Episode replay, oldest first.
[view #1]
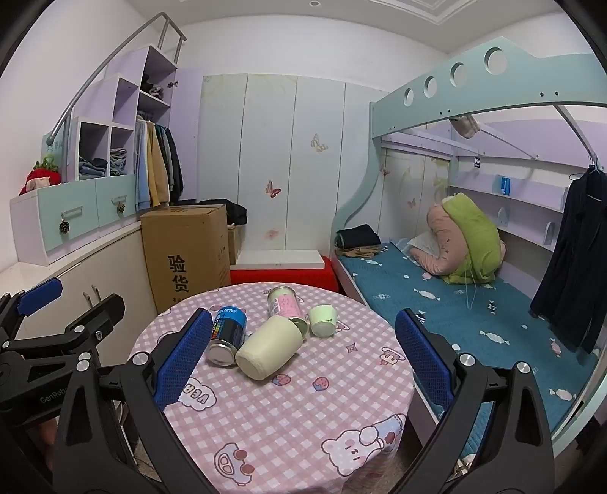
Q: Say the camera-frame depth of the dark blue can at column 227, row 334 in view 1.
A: 37.0 cm
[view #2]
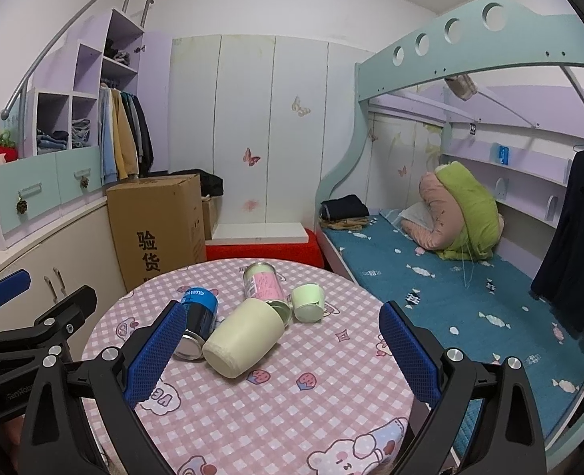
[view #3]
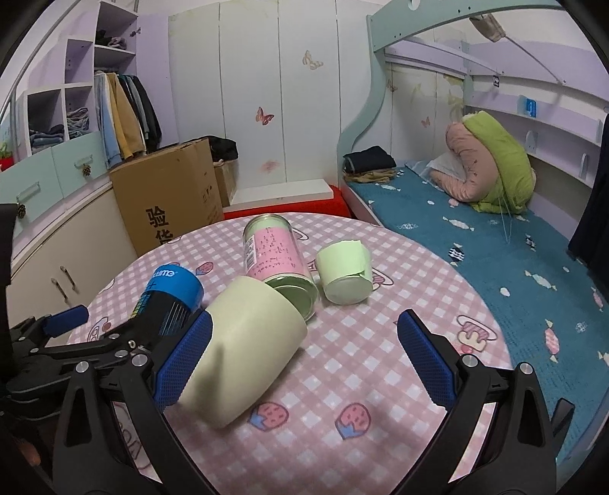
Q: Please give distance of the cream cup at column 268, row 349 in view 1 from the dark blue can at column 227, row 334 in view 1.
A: 8.3 cm
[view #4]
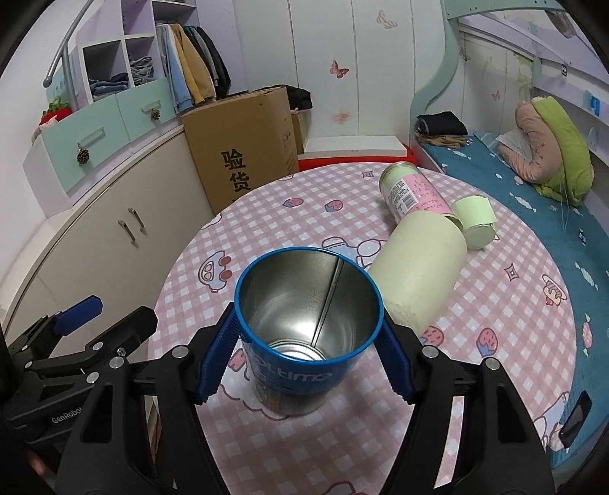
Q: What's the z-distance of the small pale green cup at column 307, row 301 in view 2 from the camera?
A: 40.4 cm
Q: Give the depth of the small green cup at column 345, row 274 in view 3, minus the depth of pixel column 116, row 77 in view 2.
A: -92.7 cm
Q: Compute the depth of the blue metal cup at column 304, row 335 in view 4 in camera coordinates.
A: 14.3 cm
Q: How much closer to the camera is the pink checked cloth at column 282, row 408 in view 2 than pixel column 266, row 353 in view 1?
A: 7.8 cm
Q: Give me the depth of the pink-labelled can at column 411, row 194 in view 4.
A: 24.5 cm
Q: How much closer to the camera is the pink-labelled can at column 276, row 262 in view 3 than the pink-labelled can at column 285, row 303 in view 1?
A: 26.1 cm
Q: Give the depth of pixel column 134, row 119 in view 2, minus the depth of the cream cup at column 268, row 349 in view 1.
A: 88.3 cm
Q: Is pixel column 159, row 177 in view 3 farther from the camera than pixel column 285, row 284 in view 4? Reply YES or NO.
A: YES
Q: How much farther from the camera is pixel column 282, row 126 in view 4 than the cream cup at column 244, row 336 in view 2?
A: 66.9 cm
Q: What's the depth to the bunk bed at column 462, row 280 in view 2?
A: 107.4 cm
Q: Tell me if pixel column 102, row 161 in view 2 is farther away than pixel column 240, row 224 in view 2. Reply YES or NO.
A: NO
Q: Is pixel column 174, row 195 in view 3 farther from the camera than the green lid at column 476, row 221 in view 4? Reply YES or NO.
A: YES
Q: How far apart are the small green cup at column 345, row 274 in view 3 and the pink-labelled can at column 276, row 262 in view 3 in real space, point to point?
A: 6.6 cm
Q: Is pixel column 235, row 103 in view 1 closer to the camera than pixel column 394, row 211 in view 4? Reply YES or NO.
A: NO
